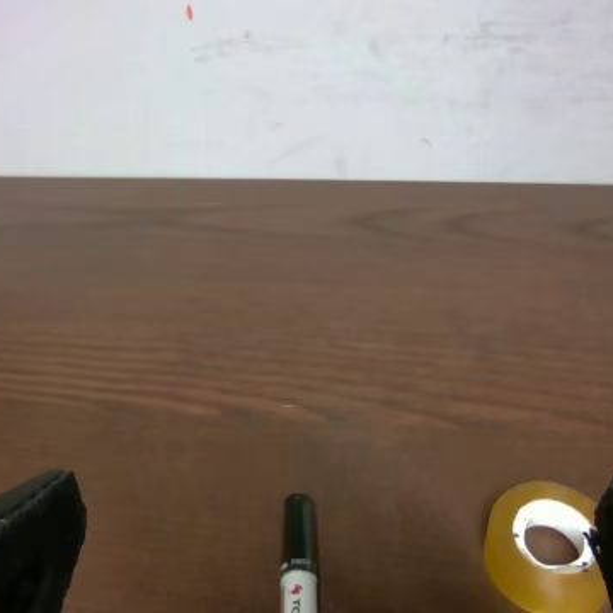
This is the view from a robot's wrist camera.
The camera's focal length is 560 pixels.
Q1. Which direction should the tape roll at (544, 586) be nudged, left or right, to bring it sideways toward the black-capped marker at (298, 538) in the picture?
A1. left

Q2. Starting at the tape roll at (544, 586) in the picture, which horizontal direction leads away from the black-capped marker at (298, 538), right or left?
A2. right

